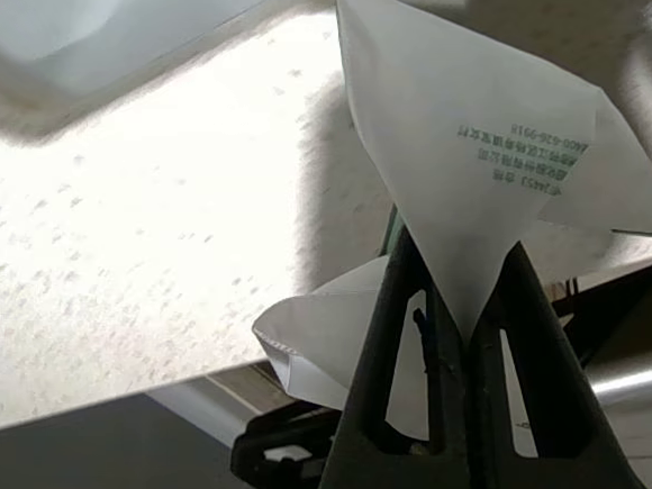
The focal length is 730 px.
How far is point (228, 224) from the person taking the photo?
0.807ft

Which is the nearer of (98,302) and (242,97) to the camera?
(242,97)

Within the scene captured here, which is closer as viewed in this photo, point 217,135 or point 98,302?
point 217,135

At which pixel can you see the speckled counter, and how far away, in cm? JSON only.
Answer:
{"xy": [68, 247], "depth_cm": 26.9}

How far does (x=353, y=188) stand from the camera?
0.743 feet

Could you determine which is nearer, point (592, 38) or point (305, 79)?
point (592, 38)

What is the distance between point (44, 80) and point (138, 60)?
0.155 ft

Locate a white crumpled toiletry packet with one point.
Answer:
[478,150]

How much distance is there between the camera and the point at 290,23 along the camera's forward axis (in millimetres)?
185

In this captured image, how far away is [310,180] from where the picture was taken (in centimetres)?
22.6

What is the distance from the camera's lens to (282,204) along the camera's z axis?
0.235 m

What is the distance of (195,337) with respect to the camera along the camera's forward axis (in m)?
0.305

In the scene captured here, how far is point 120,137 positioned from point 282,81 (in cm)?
5.6

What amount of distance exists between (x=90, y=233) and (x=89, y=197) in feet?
0.059

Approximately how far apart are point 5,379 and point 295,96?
235 millimetres

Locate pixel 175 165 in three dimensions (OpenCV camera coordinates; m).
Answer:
(-0.045, -0.024, 0.228)

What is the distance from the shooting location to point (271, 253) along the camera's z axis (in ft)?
0.835

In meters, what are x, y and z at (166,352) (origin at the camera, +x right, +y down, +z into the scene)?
(-0.067, 0.046, 0.317)

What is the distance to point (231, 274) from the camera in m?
0.267
